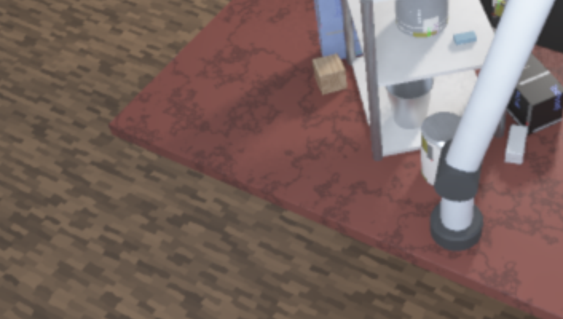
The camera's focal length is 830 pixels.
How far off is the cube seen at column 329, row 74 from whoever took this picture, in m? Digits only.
1.49
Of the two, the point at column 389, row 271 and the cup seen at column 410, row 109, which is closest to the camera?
cup seen at column 410, row 109
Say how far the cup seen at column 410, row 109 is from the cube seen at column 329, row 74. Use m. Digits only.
0.18
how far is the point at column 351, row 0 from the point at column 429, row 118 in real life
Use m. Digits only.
0.26
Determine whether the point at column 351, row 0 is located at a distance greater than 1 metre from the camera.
Yes.
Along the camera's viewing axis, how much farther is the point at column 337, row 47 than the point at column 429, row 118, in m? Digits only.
0.25
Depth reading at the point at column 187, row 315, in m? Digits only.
2.07
